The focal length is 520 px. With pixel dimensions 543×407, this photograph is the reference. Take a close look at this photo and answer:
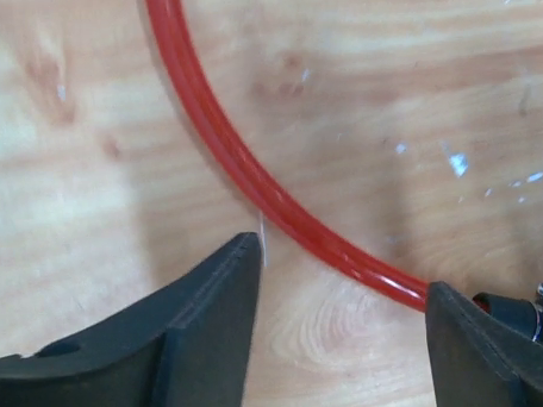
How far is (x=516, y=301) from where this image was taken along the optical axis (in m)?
0.21

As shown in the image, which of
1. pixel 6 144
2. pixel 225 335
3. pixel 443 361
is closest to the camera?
pixel 443 361

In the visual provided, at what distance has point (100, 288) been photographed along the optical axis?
20.2cm

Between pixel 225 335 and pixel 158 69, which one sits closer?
pixel 225 335

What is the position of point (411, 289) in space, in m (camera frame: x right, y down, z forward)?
(0.061, 0.038, 0.217)

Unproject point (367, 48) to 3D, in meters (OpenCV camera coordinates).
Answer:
(0.041, -0.066, 0.219)

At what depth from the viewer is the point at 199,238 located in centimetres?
20.8

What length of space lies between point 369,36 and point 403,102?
3.2 centimetres

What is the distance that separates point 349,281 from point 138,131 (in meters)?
0.10

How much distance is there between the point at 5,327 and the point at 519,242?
217 mm

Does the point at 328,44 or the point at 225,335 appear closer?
the point at 225,335

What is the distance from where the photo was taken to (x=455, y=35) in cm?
22.5

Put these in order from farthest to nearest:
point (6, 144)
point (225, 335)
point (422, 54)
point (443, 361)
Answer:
point (422, 54) → point (6, 144) → point (225, 335) → point (443, 361)

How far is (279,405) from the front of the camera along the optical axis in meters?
0.21

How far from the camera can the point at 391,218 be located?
220 mm

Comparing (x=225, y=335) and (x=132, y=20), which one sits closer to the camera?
(x=225, y=335)

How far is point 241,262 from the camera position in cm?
13.3

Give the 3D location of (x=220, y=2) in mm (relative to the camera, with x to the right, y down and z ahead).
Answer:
(-19, -79, 210)

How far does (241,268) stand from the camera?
0.13 m

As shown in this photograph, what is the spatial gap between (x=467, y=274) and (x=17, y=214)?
7.27 inches

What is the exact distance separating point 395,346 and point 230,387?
127 mm

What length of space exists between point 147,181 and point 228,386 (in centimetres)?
11.3

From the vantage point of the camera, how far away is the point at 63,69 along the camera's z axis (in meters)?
0.20
